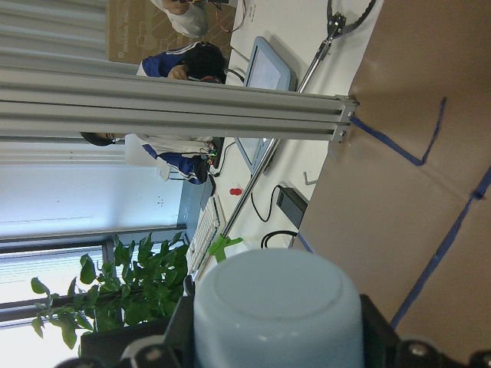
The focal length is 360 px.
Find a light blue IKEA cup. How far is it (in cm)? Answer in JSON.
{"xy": [273, 308], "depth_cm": 11.1}
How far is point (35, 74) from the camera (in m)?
0.35
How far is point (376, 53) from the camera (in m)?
0.49
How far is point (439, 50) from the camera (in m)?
0.40
